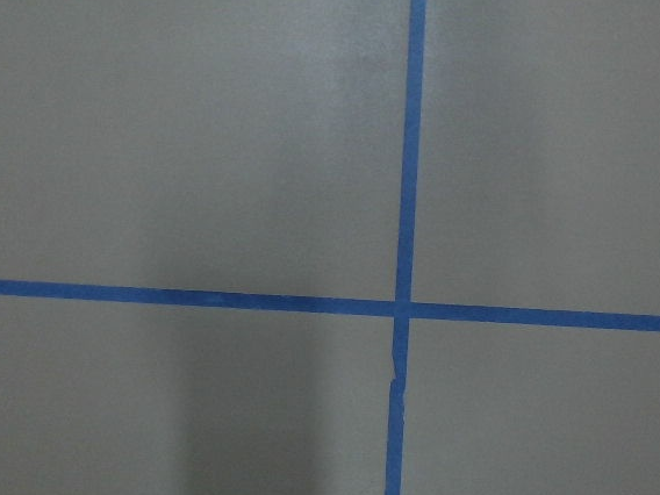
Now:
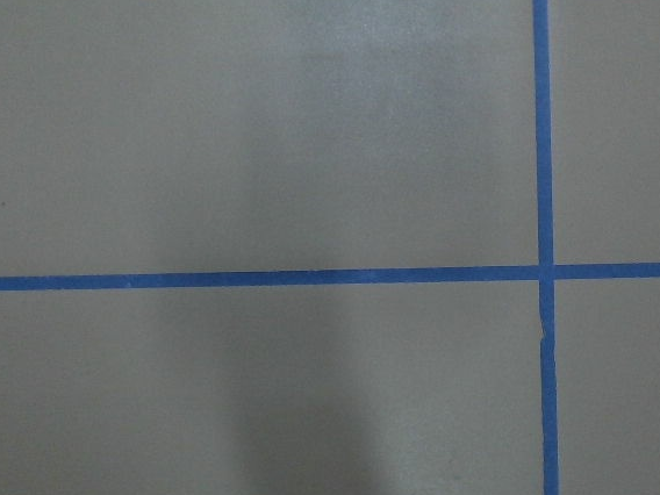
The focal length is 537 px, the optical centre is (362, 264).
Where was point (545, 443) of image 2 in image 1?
[387, 492]
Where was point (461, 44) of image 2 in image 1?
[331, 60]
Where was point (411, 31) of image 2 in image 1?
[280, 42]
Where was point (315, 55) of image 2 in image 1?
[176, 58]
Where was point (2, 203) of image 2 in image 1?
out of view
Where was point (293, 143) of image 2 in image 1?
[145, 150]
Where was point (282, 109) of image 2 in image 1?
[137, 113]
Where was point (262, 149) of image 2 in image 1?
[111, 154]
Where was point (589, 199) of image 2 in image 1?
[453, 235]
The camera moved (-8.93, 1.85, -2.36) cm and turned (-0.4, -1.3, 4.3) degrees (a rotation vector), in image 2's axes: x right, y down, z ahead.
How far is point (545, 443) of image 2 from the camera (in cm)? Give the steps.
In image 1: (387, 492)
Lens distortion: small
Corrected for the turn = (387, 492) rotated by (0.4, 1.3, -4.3) degrees = (416, 485)
Disparity in x = 416 - 545 = -129 px
Pixels from centre = 416 - 362 = 54 px
Depth = (focal length · move right - pixels from centre · move ahead) / disparity = (537 · (-8.93) - 54 · (-2.36)) / (-129) = (-4795.41 - (-127.44)) / (-129) = -4667.97 / (-129) = 36.2 cm
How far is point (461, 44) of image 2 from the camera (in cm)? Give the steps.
In image 1: (331, 60)
Lens distortion: small
Corrected for the turn = (331, 60) rotated by (0.4, 1.3, -4.3) degrees = (328, 58)
Disparity in x = 328 - 461 = -133 px
Pixels from centre = 328 - 362 = -34 px
Depth = (focal length · move right - pixels from centre · move ahead) / disparity = (537 · (-8.93) - (-34) · (-2.36)) / (-133) = (-4795.41 - 80.24) / (-133) = -4875.65 / (-133) = 36.7 cm
